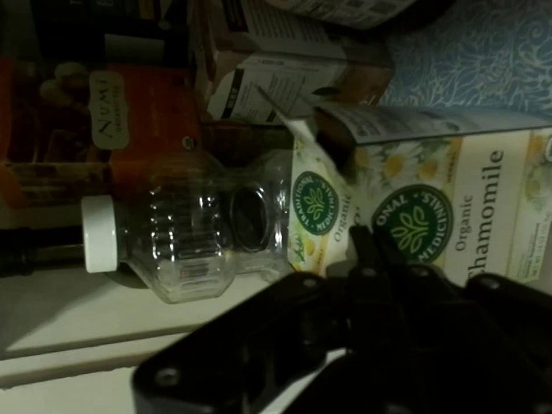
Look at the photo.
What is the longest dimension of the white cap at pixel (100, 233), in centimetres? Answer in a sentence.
The object referred to as the white cap at pixel (100, 233) is roughly 3.9 cm long.
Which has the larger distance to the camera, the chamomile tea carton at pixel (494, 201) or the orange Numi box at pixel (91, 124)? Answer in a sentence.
Comparing how far the chamomile tea carton at pixel (494, 201) and the orange Numi box at pixel (91, 124) are from the camera, the farther is the orange Numi box.
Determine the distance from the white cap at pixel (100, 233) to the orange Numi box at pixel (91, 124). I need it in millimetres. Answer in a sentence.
Measured point to point, the white cap at pixel (100, 233) and the orange Numi box at pixel (91, 124) are 108 mm apart.
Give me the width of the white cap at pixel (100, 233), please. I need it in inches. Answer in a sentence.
The white cap at pixel (100, 233) is approximately 0.6 in in width.
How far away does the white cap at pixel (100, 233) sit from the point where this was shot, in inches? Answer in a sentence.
The camera is separated from the white cap at pixel (100, 233) by 8.1 in.
